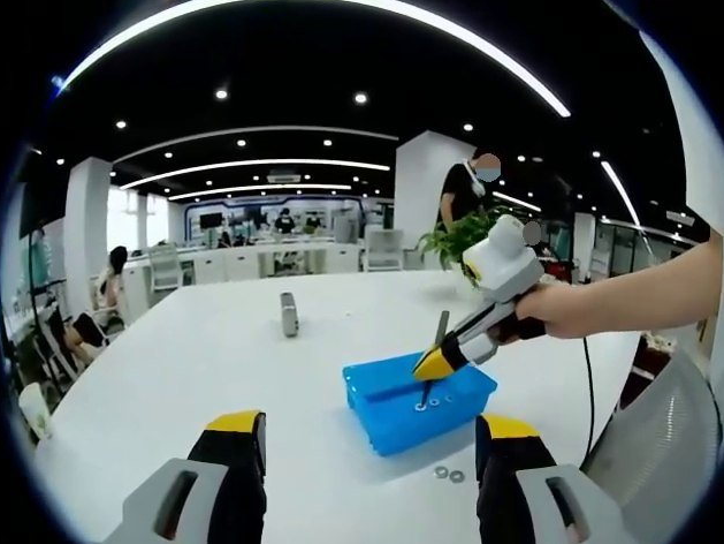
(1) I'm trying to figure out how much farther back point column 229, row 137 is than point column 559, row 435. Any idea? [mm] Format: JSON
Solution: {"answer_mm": 3019}
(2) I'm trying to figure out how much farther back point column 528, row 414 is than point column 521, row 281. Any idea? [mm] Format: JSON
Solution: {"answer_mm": 40}
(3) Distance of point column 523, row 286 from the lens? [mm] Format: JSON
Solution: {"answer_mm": 195}
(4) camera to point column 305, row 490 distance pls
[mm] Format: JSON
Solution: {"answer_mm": 153}
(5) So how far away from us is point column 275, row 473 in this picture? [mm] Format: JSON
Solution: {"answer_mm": 169}
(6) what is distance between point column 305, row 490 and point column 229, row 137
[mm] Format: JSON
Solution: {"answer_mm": 4505}
